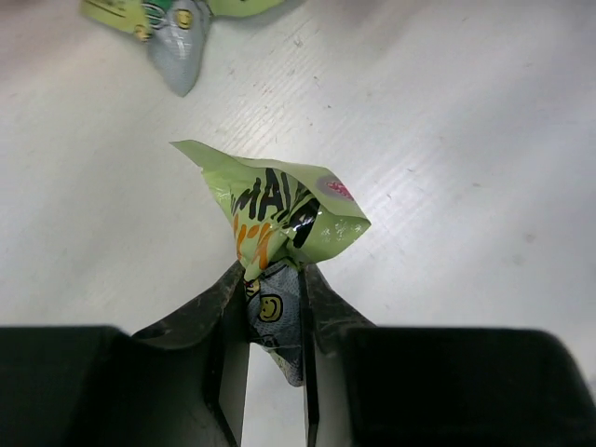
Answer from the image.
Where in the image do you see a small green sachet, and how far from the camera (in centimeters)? x=278, y=209, 12 cm
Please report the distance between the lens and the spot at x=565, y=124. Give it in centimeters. The spot at x=565, y=124 sits about 22 cm away.
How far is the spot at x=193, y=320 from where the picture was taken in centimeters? About 8 cm from the camera.
